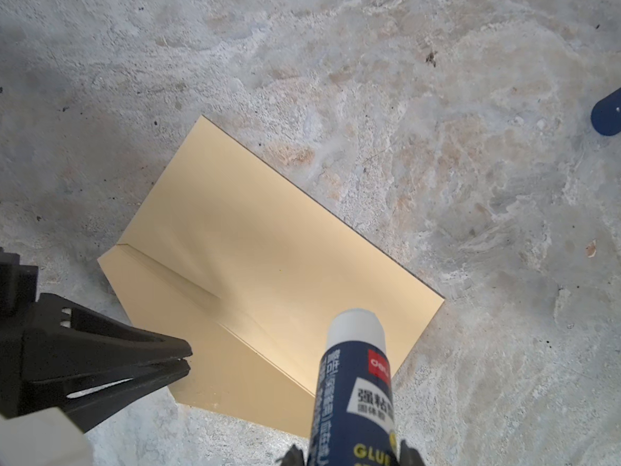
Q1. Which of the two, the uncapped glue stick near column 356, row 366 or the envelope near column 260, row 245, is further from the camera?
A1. The envelope

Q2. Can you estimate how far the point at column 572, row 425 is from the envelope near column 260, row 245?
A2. About 26.1 cm

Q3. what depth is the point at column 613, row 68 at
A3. About 24.5 cm

